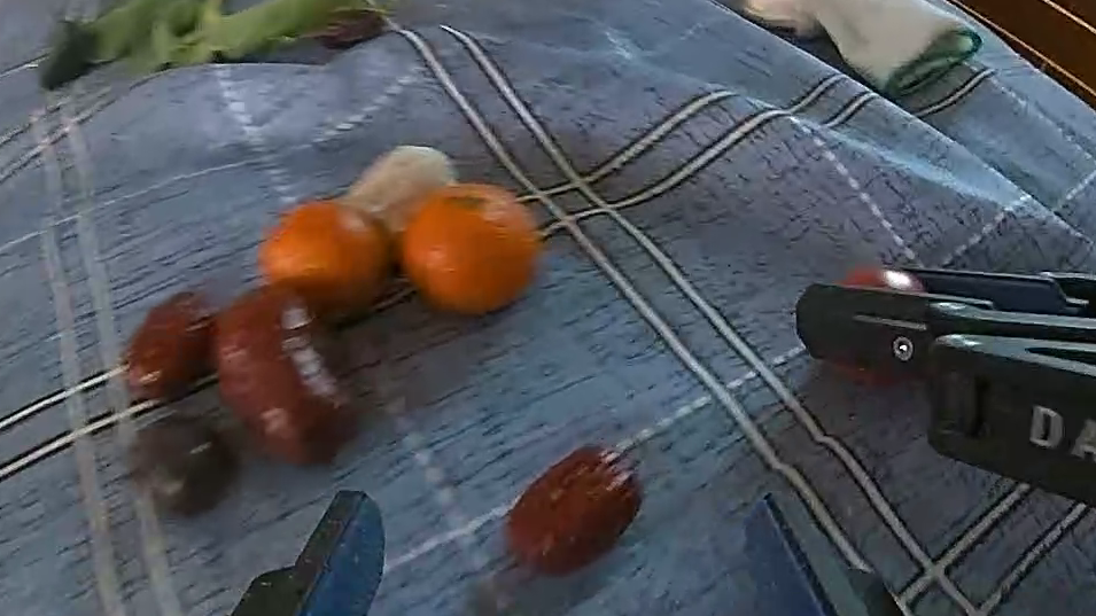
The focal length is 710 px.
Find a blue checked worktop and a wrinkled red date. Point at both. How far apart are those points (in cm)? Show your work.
Blue checked worktop: pixel (686, 143), depth ≈ 21.9 cm
Wrinkled red date: pixel (574, 507), depth ≈ 13.6 cm
Difference in the image plane ≈ 10.0 cm
Depth difference = 21.9 - 13.6 = 8.3 cm
Total distance = √(difference in the image plane² + depth difference²) = √(10.0² + 8.3²) = 13.0 cm
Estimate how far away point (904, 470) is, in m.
0.15
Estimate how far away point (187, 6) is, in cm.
30.2
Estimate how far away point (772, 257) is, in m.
0.20
